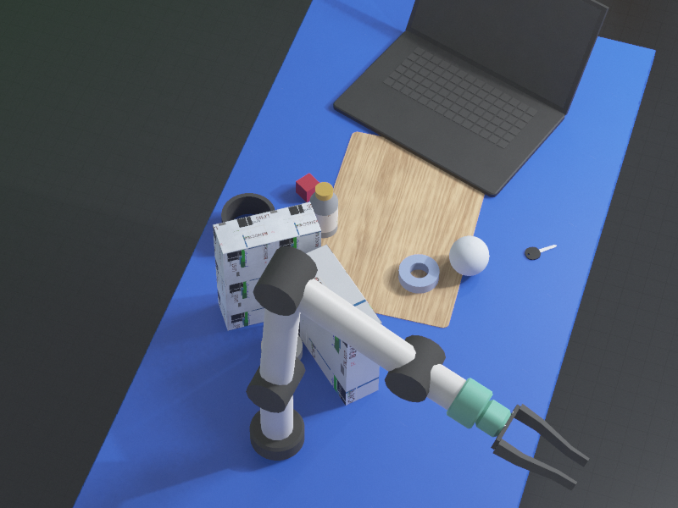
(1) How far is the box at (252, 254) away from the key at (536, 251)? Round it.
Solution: ~0.5 metres
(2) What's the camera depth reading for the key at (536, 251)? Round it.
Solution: 3.0 metres from the camera.
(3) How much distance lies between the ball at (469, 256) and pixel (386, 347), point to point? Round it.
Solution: That's roughly 0.5 metres.
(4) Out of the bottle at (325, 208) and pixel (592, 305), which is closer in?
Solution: The bottle at (325, 208), by the look of it.
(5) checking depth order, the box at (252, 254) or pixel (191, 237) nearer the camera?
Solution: The box at (252, 254) is closer to the camera.
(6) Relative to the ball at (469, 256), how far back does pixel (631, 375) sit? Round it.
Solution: Just about 1.0 metres.
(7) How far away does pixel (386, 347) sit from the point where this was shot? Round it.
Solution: 2.5 metres or so.
